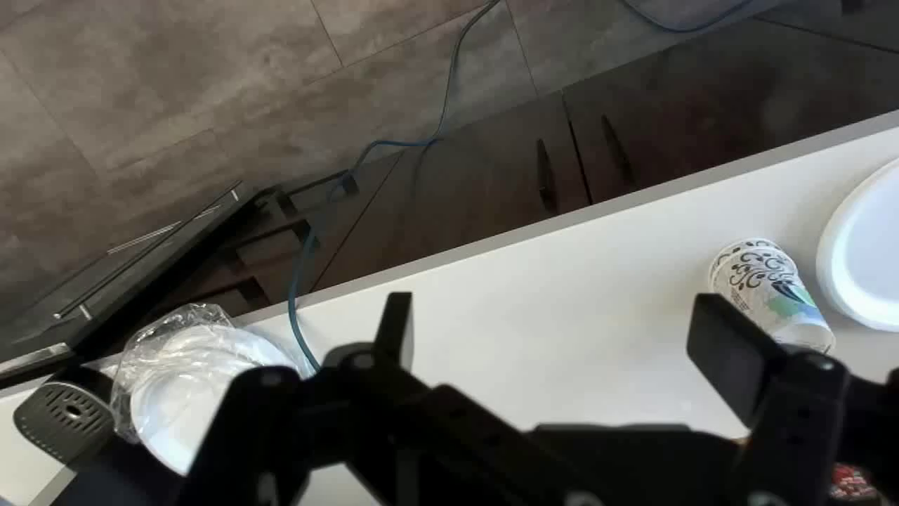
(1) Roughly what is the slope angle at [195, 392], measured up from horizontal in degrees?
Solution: 19°
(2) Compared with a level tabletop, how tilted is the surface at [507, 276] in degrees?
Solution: 0°
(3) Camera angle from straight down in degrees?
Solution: 29°
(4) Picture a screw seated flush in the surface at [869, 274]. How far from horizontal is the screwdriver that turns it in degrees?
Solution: 88°
